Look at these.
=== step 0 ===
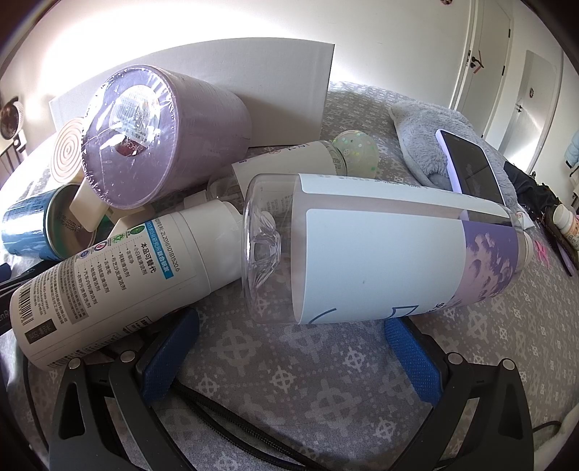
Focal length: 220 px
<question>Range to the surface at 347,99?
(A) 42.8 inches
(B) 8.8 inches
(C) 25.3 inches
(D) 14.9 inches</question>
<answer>D</answer>
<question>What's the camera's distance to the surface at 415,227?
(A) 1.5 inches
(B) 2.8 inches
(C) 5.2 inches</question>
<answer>B</answer>
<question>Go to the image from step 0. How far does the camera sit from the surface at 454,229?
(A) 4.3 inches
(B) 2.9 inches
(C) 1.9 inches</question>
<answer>B</answer>
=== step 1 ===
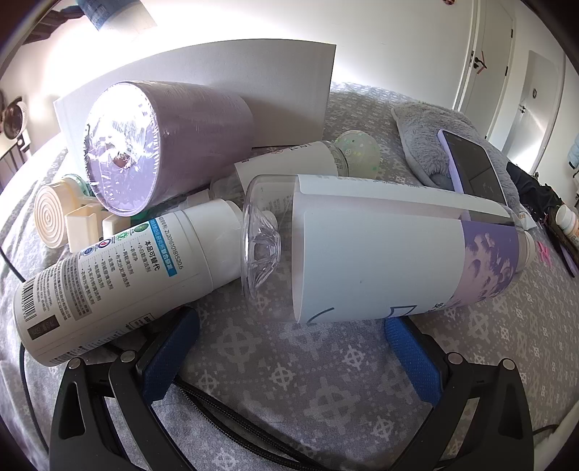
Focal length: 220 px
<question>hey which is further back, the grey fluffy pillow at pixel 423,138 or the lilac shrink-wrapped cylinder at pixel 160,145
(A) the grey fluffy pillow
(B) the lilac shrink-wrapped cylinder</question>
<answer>A</answer>
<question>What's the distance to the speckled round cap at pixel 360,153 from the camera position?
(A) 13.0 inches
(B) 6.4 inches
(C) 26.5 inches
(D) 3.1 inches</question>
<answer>B</answer>
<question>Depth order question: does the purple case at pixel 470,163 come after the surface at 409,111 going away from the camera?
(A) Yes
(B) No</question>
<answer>B</answer>
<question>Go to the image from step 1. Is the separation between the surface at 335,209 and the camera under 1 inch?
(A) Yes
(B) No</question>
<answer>B</answer>
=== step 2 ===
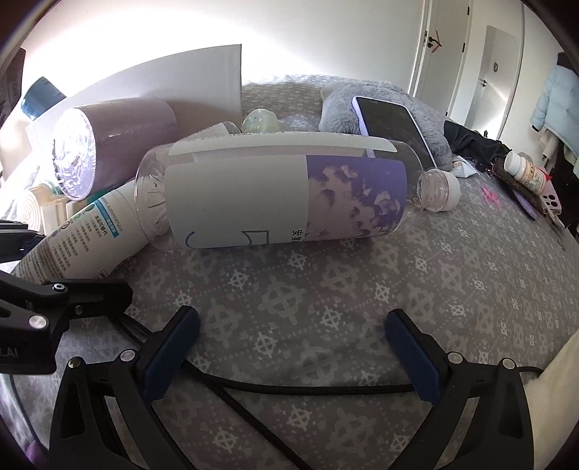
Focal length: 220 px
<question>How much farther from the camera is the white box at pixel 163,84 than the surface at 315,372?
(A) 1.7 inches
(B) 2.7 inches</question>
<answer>B</answer>
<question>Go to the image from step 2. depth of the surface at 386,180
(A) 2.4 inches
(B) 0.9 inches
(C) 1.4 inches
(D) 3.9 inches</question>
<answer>D</answer>
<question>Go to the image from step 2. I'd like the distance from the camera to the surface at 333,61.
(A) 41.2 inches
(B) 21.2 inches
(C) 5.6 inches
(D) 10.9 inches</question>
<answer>A</answer>
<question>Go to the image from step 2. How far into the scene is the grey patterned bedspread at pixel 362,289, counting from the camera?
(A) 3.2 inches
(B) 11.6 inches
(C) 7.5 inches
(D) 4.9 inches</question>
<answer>D</answer>
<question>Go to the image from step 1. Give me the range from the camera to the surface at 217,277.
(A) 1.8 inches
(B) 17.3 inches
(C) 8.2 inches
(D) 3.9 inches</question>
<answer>D</answer>
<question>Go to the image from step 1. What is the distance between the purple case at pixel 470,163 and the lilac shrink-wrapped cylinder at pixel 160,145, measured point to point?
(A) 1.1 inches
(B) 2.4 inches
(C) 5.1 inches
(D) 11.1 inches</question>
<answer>D</answer>
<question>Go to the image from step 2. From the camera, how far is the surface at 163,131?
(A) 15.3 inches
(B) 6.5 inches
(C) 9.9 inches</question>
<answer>B</answer>
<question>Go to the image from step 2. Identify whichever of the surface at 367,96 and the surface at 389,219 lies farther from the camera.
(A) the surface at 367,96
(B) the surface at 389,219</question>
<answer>A</answer>
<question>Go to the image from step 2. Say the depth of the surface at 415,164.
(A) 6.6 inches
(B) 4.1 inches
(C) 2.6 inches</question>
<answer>B</answer>
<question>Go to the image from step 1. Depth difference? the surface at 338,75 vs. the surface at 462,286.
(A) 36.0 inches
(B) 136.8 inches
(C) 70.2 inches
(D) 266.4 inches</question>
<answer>A</answer>
